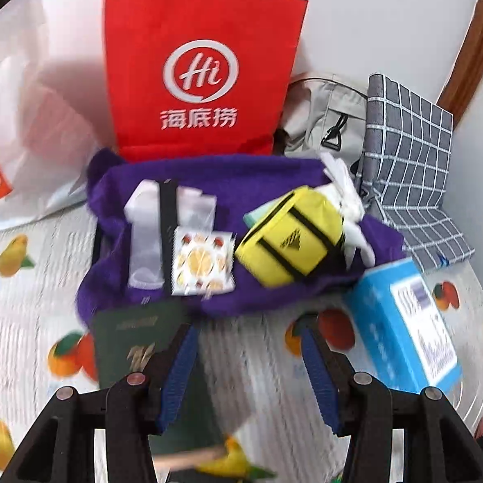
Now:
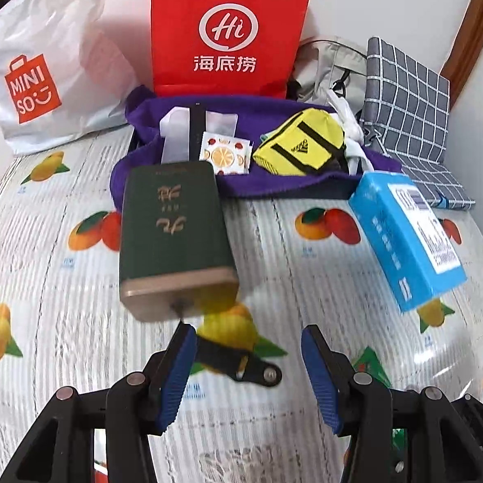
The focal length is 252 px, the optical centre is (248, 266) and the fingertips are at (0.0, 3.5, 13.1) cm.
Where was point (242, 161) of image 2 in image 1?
[223, 264]
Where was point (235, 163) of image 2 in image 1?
[215, 269]
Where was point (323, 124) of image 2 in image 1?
[319, 209]
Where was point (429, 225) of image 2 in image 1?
[430, 328]
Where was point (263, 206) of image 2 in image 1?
[249, 322]
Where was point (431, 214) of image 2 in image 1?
[433, 308]
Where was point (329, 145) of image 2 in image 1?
[325, 238]
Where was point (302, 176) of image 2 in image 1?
[293, 286]
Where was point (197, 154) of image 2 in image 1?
[169, 262]
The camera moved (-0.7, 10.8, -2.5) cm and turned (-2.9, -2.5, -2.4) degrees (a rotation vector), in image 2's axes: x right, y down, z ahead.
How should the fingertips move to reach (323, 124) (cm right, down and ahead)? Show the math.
Match in image 1: (319, 209)
Lens distortion: too large to triangulate
Estimated depth ≈ 26.4 cm
Right of the camera ≈ 9.2 cm
Down from the camera ≈ -17.4 cm
Offset = (right, down, depth) - fingertips = (9.2, -17.4, 26.4) - (0.0, 3.5, 13.1) = (9.2, -20.9, 13.3) cm
If I closed now, would that point be between the fingertips? no
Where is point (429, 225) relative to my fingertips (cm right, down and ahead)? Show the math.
Match in image 1: (430, 328)
Lens distortion: too large to triangulate
Estimated depth ≈ 22.8 cm
Right of the camera ≈ 20.3 cm
Down from the camera ≈ -4.6 cm
Offset = (right, down, depth) - fingertips = (20.3, -4.6, 22.8) - (0.0, 3.5, 13.1) = (20.3, -8.1, 9.7) cm
If I closed now, would that point be between the fingertips? no
